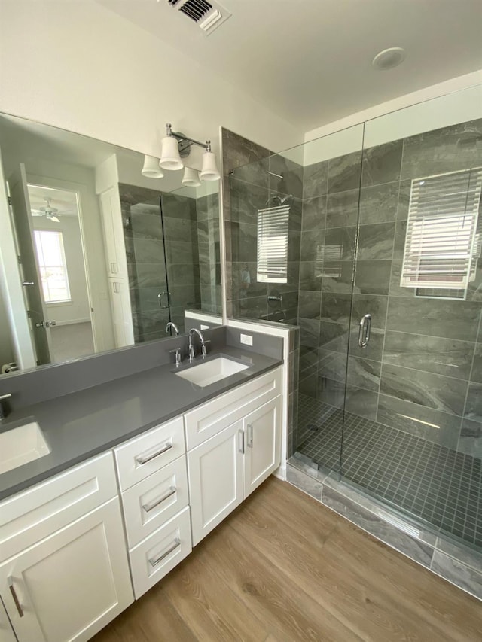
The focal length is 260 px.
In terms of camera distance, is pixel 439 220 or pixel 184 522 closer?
pixel 184 522

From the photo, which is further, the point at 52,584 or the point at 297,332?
the point at 297,332

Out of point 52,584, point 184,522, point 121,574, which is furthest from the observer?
point 184,522

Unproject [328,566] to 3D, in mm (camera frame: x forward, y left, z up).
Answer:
(1379, -457, -1280)

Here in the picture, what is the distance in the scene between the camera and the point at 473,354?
201 cm

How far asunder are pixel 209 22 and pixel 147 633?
9.55 feet

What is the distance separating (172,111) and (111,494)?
202cm

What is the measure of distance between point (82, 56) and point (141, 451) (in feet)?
5.95

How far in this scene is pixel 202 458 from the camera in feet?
4.33

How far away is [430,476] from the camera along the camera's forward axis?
1.86 meters

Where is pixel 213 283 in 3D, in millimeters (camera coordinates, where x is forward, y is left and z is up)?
(2055, 214, 293)

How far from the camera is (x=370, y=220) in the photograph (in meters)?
2.31

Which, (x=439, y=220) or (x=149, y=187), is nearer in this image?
(x=149, y=187)

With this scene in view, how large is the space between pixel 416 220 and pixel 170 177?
6.31 ft

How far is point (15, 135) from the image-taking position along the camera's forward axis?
1132 millimetres

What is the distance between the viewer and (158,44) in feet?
4.88

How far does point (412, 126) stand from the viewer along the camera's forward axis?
2.02 meters

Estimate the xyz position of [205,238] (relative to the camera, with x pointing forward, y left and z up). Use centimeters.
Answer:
(198, 27, 61)

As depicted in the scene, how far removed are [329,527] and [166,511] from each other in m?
1.02

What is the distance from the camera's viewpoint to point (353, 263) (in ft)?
8.06

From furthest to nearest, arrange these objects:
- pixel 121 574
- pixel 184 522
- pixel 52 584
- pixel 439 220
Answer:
pixel 439 220
pixel 184 522
pixel 121 574
pixel 52 584

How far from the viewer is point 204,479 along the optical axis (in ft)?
4.43

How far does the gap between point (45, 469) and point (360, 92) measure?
2955mm
